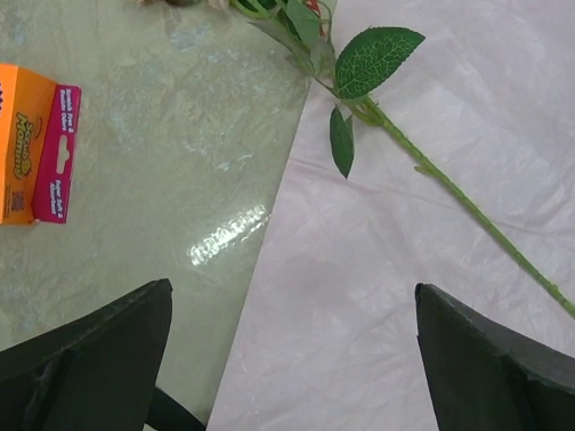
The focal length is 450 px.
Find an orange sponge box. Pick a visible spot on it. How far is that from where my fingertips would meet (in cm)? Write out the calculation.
Where the fingertips would meet: pixel (291, 291), depth ≈ 14.8 cm
Orange sponge box: pixel (1, 140), depth ≈ 28.0 cm
Ahead = object depth − fingertip depth = 28.0 − 14.8 = 13.2 cm
Right of the fingertips ≈ -19.3 cm
Down from the fingertips ≈ -7.4 cm
Straight-line distance = √(ahead² + right² + down²) = √(13.2² + (-19.3)² + (-7.4)²) = 24.5 cm
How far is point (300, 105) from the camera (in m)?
0.31
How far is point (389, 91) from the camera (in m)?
0.31
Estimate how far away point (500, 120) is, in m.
0.30
